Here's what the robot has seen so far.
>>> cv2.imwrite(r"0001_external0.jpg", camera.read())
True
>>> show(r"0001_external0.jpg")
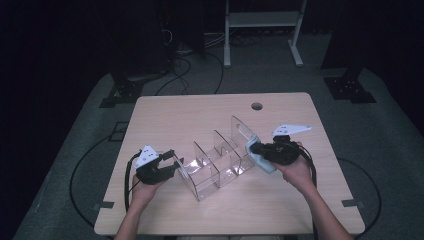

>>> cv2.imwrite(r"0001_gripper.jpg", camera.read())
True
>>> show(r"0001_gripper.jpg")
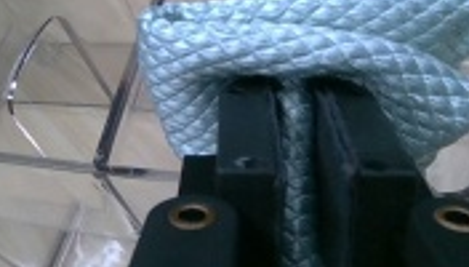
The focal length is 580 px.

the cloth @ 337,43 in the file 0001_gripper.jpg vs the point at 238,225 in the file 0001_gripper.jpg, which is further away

the cloth @ 337,43 in the file 0001_gripper.jpg

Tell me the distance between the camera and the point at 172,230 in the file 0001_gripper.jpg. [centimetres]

6.6cm

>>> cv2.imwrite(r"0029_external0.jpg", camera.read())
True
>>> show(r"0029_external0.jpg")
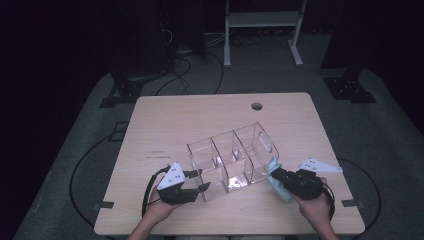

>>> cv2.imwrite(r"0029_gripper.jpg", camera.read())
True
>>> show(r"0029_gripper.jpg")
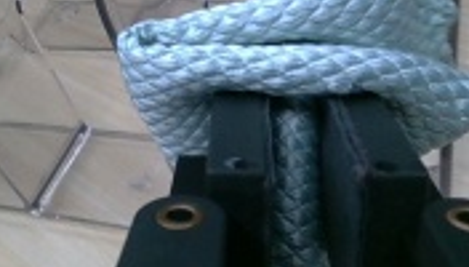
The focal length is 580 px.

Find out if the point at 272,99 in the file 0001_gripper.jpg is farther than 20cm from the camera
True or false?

false

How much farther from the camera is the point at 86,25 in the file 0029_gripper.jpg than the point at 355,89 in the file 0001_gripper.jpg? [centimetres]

24.0cm

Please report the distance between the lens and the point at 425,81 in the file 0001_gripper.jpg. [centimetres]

9.0cm

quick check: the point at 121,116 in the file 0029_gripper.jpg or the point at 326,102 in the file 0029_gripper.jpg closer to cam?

the point at 326,102 in the file 0029_gripper.jpg

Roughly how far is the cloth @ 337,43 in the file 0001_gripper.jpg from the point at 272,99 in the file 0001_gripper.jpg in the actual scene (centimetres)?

1.3cm

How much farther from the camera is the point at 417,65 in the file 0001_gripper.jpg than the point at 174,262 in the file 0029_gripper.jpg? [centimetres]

2.8cm

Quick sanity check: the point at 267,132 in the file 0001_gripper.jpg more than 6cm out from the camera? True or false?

true

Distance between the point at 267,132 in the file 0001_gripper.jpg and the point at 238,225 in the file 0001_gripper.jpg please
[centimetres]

1.7cm

